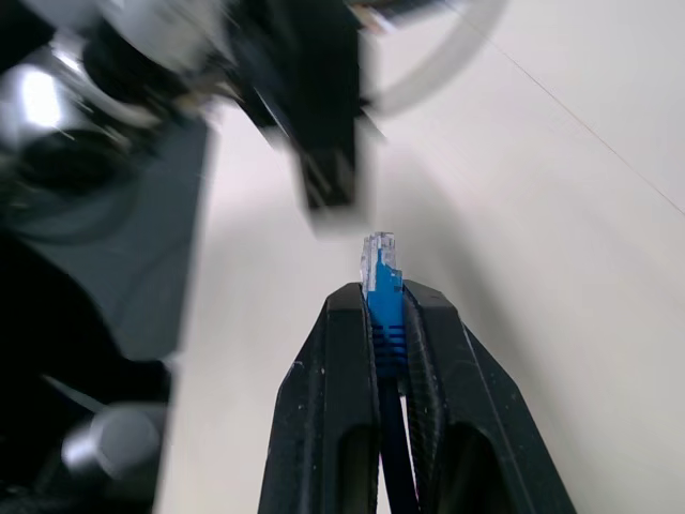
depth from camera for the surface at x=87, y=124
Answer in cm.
Its depth is about 24.5 cm.

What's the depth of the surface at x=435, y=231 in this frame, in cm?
The camera is 34.1 cm from the surface at x=435, y=231.

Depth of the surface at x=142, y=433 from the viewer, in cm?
I'd estimate 41.8 cm.

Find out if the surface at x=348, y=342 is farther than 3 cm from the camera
yep

